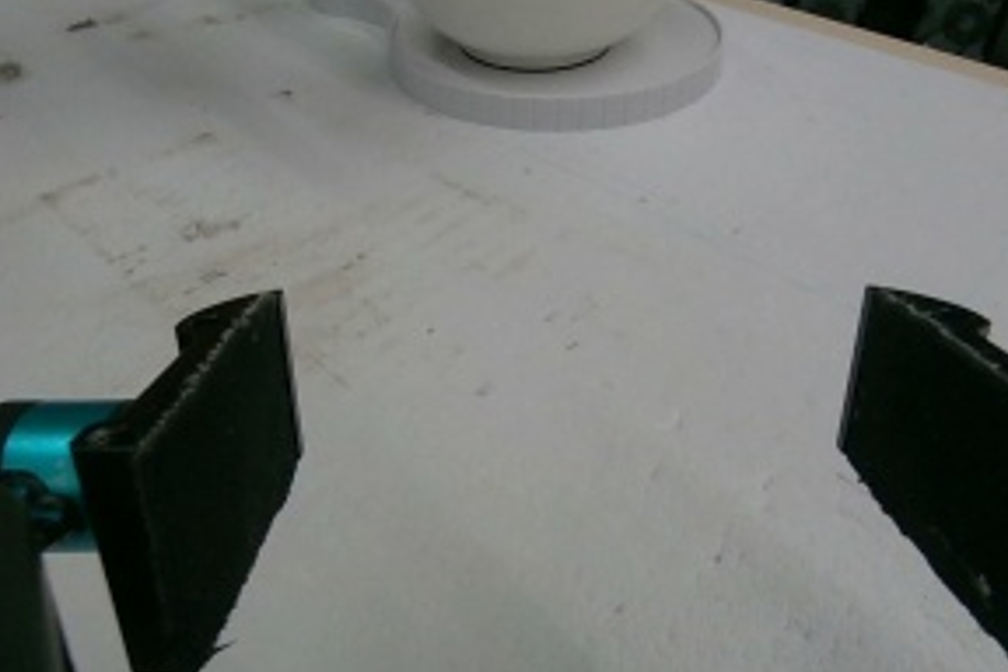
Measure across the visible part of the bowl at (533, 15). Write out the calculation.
Physical size ≈ 9.8 cm
Opposite edges: (425, 14), (652, 14)
Apparent size = 652 - 425 = 227 px
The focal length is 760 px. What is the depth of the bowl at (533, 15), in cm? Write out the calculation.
Depth = focal length * physical size / apparent size = 760 * 9.8 / 227 = 32.8 cm
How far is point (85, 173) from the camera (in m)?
0.313
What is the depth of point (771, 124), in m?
0.332
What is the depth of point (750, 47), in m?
0.393
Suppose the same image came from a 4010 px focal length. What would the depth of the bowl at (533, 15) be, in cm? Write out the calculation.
Depth = focal length * physical size / apparent size = 4010 * 9.8 / 227 = 173.1 cm
